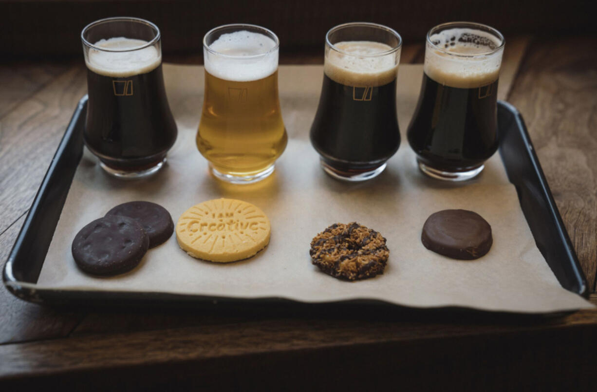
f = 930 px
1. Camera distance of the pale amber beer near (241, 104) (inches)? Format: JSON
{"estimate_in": 25.4}
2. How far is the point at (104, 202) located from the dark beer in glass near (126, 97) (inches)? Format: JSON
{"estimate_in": 3.0}
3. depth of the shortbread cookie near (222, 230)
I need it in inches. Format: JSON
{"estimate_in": 24.5}
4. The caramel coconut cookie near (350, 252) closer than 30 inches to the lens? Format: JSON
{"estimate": true}
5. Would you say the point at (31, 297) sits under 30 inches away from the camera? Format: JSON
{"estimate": true}
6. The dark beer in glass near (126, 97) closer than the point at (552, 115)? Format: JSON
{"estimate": true}
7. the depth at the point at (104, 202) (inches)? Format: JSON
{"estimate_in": 25.8}
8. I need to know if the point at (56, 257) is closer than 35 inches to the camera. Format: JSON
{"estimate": true}
